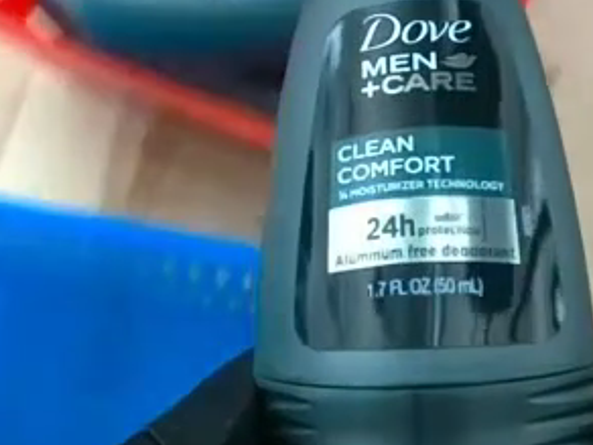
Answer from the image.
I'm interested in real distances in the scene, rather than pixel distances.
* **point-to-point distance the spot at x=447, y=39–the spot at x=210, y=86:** 9.4cm
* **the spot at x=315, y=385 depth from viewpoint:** 8.1cm
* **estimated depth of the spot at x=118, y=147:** 23.1cm
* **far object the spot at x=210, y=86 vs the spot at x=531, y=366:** the spot at x=210, y=86
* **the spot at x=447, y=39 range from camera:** 9.5cm
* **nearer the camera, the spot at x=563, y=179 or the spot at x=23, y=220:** the spot at x=563, y=179
